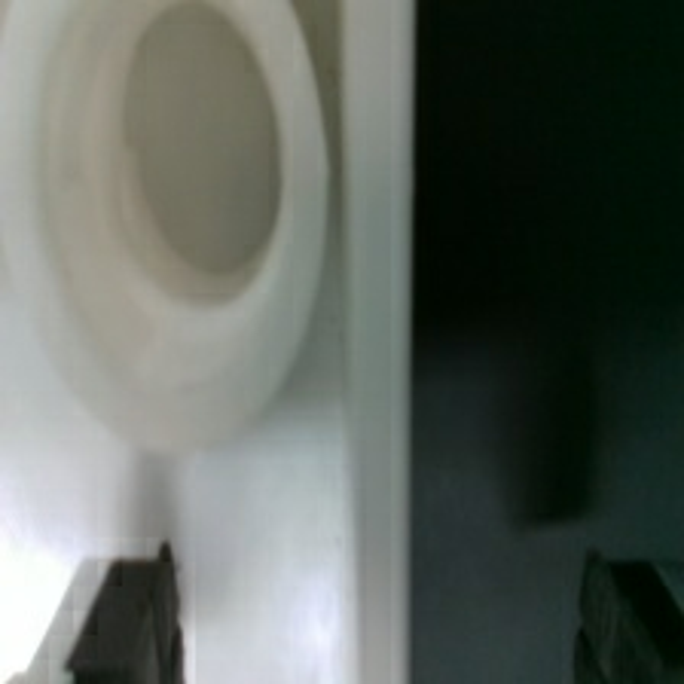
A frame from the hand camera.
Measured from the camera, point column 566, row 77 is 9 cm away.
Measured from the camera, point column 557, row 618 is 11 cm away.
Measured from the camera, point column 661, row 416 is 10 cm away.
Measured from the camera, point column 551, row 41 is 9 cm away.
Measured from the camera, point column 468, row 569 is 11 cm away.
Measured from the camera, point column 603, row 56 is 9 cm away.
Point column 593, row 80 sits 9 cm from the camera.
